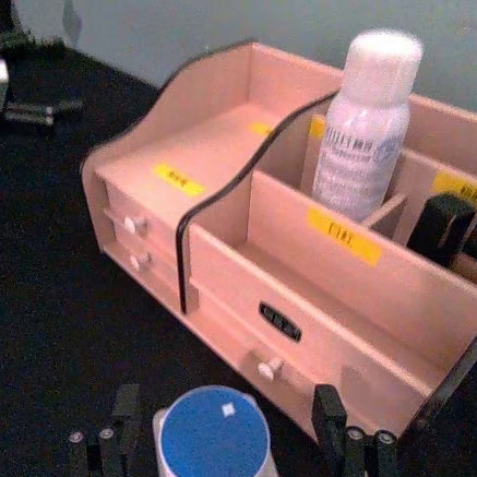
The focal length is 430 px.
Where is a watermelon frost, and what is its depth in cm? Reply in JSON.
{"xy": [212, 445], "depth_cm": 20.4}
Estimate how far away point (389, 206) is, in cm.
26.4
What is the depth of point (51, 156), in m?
0.503
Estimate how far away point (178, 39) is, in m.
0.573
